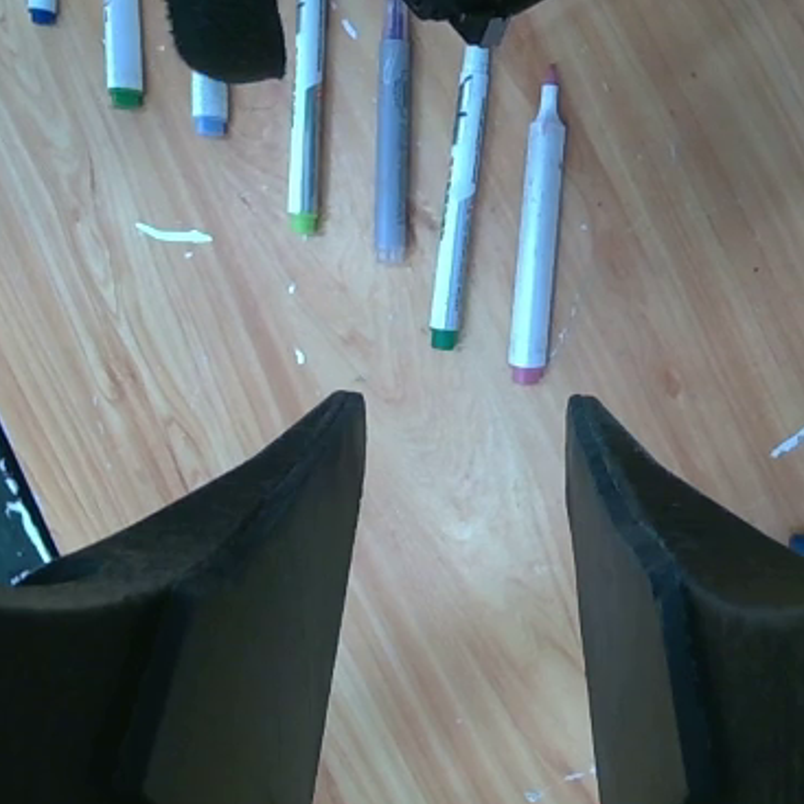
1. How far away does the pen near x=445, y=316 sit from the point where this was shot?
0.308m
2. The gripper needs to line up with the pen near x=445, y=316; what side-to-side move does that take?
left: 0.013m
